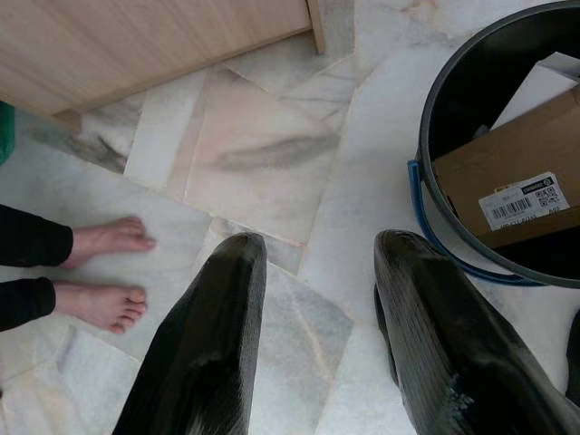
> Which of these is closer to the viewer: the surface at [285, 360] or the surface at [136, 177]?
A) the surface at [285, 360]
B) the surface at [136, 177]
A
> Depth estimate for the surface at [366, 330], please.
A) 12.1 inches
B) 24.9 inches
B
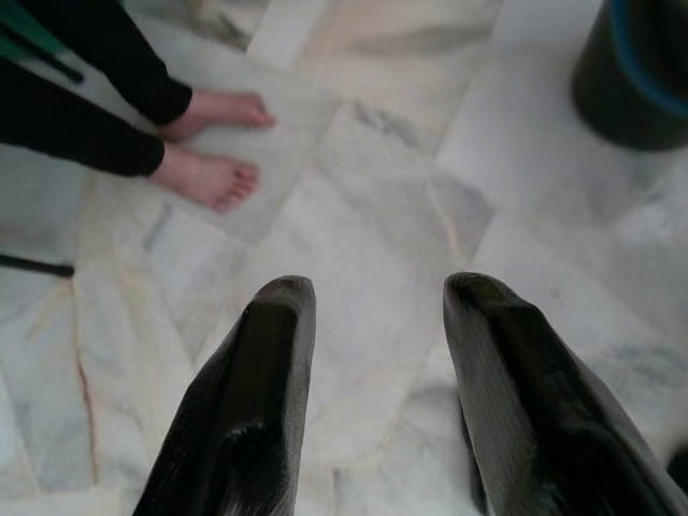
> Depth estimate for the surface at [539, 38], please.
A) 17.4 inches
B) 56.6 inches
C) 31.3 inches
C
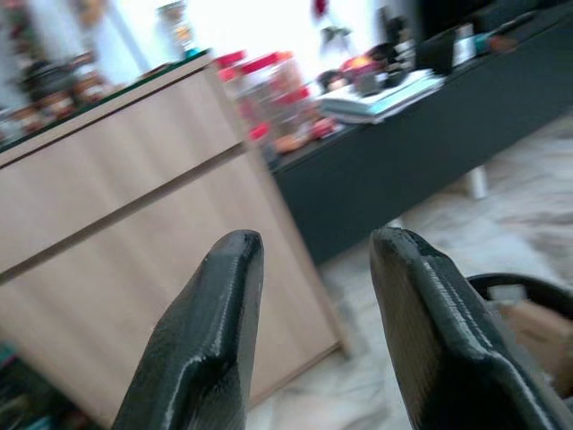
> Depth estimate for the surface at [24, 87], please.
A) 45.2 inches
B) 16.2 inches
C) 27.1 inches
C
